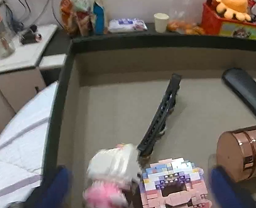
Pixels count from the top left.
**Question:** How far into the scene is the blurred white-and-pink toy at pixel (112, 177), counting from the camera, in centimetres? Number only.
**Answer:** 12.5

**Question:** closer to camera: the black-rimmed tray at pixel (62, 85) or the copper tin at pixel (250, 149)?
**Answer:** copper tin

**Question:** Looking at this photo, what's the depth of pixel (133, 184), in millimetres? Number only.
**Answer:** 128

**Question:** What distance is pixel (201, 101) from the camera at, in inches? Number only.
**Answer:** 8.1

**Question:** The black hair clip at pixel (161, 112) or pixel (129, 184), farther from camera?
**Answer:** black hair clip at pixel (161, 112)

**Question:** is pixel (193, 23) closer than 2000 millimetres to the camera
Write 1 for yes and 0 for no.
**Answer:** 1

